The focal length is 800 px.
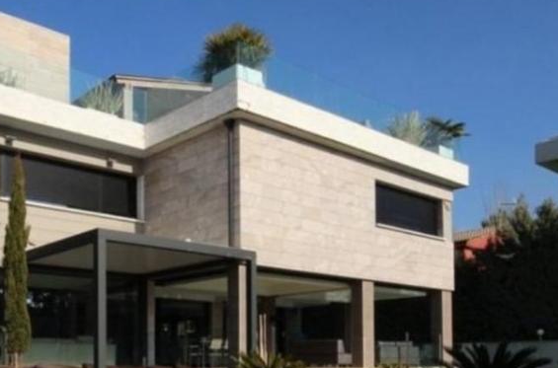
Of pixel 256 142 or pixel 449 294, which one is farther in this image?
pixel 449 294

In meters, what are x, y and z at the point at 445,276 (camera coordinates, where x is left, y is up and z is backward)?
(-5.10, -2.92, -26.09)

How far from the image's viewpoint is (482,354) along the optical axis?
25.3ft

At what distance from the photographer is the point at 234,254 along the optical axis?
54.9 ft

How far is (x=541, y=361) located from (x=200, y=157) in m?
12.4

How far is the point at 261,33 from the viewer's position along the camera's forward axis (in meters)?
20.9

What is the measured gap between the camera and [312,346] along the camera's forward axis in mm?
25107

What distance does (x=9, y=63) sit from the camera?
57.0 ft

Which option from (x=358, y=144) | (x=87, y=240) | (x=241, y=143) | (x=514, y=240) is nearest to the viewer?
(x=87, y=240)

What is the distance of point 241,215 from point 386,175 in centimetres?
695

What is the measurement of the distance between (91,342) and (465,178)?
13.7 metres

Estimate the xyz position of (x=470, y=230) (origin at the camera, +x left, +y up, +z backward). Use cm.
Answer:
(-977, -246, -4385)

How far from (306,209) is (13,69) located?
25.9 ft

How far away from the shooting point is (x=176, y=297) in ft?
71.5

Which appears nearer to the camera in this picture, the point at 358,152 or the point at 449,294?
the point at 358,152

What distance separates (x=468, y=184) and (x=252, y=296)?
12.2 metres

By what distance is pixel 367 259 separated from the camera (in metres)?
22.5

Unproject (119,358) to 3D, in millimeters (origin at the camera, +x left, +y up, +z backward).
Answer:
(4021, -4445, -19784)

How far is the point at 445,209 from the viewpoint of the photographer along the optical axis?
26.3 m

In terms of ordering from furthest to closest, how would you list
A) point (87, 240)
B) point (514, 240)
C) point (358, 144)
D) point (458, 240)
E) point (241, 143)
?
point (458, 240), point (514, 240), point (358, 144), point (241, 143), point (87, 240)

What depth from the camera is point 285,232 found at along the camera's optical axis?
63.7ft

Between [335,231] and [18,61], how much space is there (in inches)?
360
